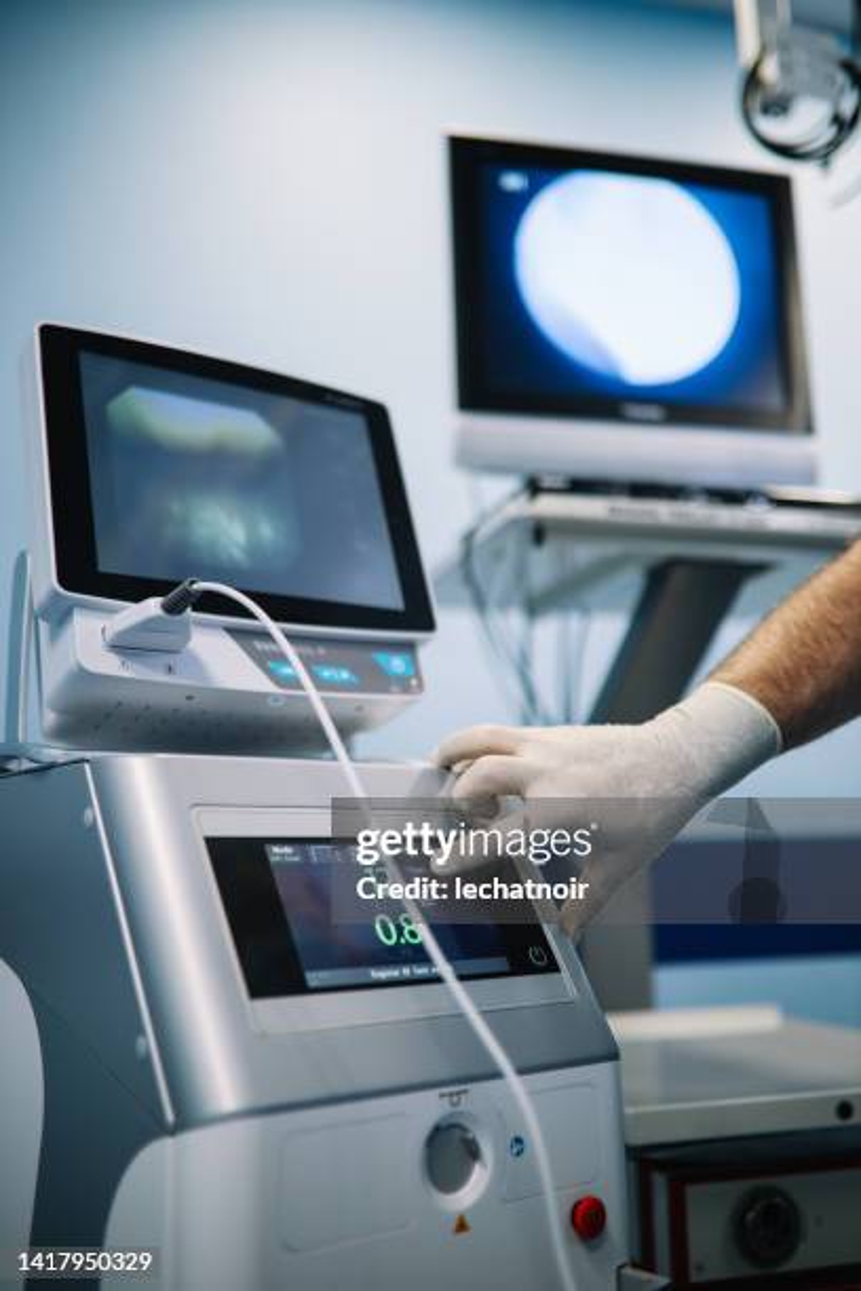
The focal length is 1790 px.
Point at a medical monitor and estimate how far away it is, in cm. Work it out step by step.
Position in the image: (212, 519)
Edge pixels: (39, 330), (359, 730)
Size in the image = sqrt((359 - 39)^2 + (730 - 330)^2) = 512 px
Actual size ≈ 33.8 cm
Depth = focal length * actual size / size in the image = 1790 * 33.8 / 512 = 118.2 cm
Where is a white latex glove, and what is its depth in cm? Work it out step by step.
Position in the image: (619, 775)
Edge pixels: (454, 796), (779, 745)
Size in the image = sqrt((779 - 454)^2 + (796 - 745)^2) = 329 px
Actual size ≈ 20.7 cm
Depth = focal length * actual size / size in the image = 1790 * 20.7 / 329 = 112.6 cm
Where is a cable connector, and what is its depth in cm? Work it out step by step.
Position in the image: (155, 623)
Edge pixels: (106, 644), (199, 595)
Size in the image = sqrt((199 - 106)^2 + (644 - 595)^2) = 105 px
Actual size ≈ 6.3 cm
Depth = focal length * actual size / size in the image = 1790 * 6.3 / 105 = 107.4 cm
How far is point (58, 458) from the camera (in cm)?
111.2
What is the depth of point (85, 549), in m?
1.10
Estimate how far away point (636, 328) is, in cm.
165.3
